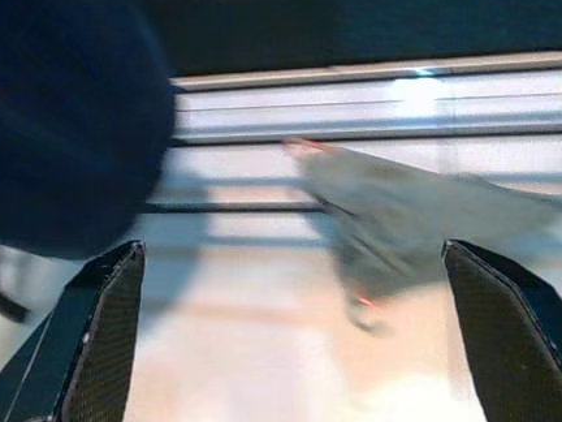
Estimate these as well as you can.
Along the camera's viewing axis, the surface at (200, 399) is 72.5 cm out.
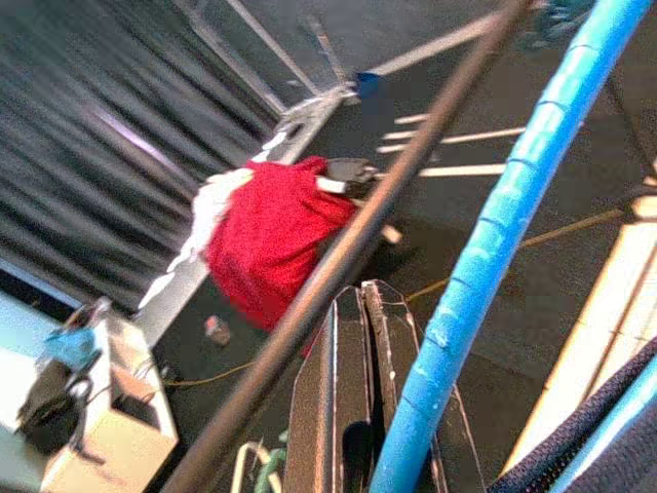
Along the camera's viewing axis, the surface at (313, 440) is 6.3 cm out.
